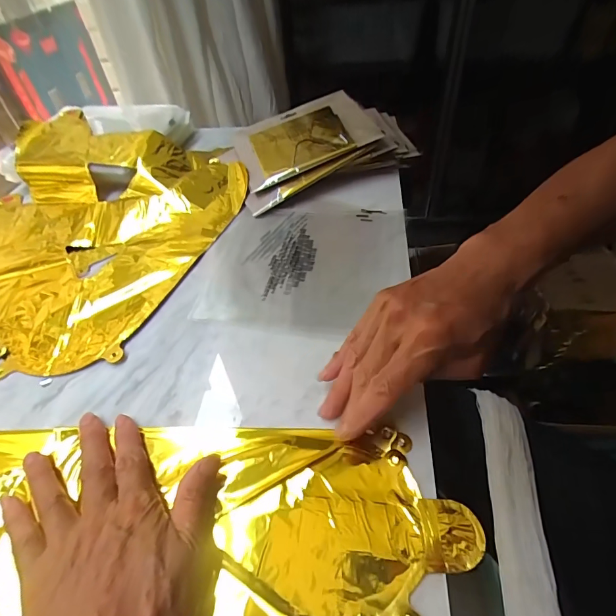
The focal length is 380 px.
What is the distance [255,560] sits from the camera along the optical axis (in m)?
0.238

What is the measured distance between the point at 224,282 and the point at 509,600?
1.409 ft

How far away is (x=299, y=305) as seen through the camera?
0.388 m

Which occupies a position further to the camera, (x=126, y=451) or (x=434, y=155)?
(x=434, y=155)

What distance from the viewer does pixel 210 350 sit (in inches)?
13.91

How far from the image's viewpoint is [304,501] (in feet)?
0.849

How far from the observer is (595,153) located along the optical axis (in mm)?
318

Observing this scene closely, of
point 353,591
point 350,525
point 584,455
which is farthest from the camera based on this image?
point 584,455

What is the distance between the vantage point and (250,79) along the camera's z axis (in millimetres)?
872

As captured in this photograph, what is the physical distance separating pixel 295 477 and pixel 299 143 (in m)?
0.446

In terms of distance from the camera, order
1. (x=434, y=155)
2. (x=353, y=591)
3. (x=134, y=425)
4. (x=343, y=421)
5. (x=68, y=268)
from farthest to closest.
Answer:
(x=434, y=155), (x=68, y=268), (x=134, y=425), (x=343, y=421), (x=353, y=591)

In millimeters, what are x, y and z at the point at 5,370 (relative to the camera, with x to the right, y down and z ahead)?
(-283, 58, 357)

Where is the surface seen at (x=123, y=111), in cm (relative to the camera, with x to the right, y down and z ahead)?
(-34.4, -36.6, 71.0)

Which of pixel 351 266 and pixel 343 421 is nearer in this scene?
pixel 343 421

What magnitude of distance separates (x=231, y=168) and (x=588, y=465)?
25.92 inches

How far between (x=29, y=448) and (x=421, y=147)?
3.938 feet

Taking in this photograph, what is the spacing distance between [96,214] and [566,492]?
28.69 inches

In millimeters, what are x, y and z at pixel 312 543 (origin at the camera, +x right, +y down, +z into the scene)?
(3, 150, 241)

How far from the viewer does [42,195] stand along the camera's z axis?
1.841ft

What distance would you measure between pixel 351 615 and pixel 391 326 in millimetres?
169

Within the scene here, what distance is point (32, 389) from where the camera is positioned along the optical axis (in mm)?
339

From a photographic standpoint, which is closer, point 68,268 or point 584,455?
point 68,268

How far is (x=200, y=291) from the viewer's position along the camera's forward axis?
16.28 inches
